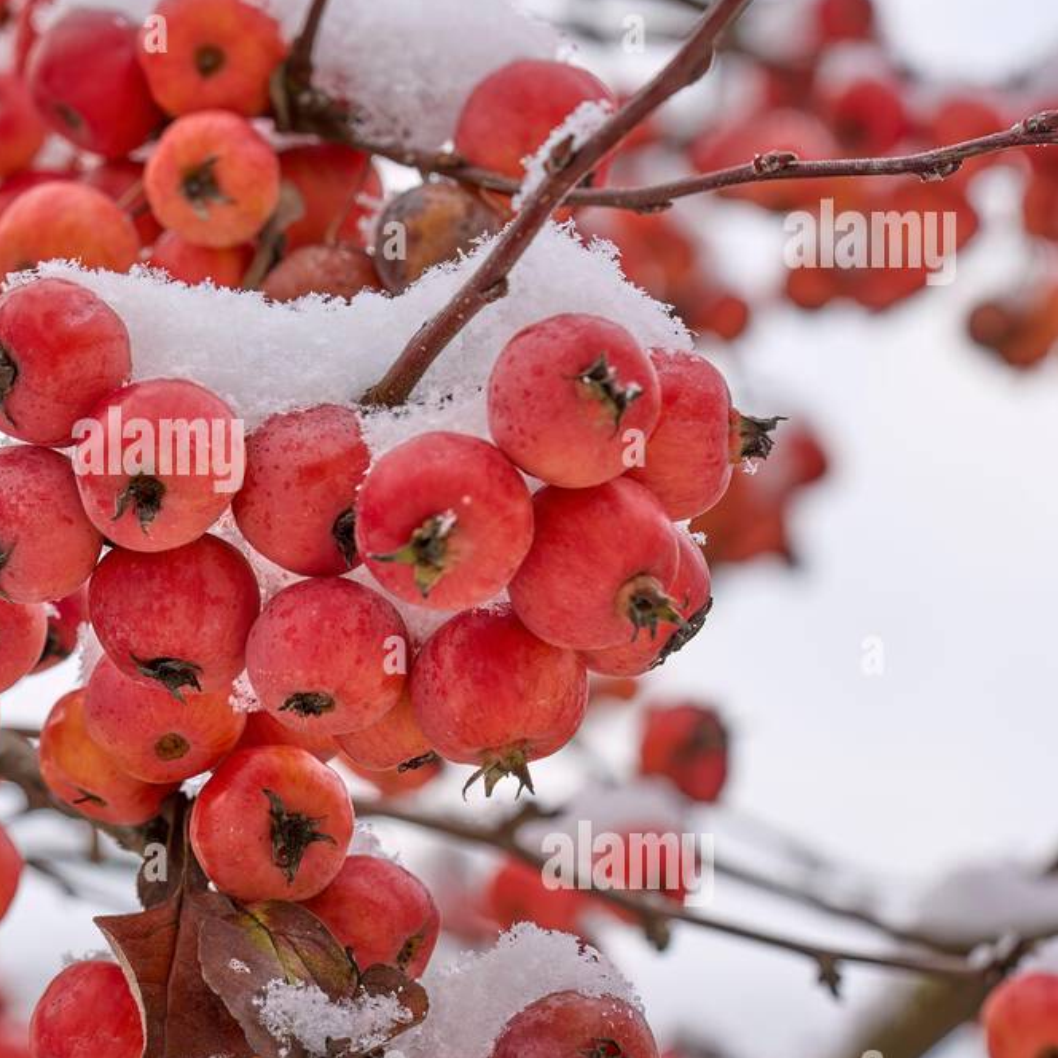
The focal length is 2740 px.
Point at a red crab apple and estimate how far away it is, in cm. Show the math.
Pixel: (496, 693)
Edges: (419, 650), (569, 736)
Apparent size = √((569 − 419)² + (736 − 650)²) = 173 px
True size ≈ 1.8 cm
Depth = focal length × true size ÷ apparent size = 2740 × 1.8 ÷ 173 = 28.5 cm
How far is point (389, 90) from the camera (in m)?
0.363
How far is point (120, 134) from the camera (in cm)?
36.8
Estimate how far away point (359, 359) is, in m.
0.295
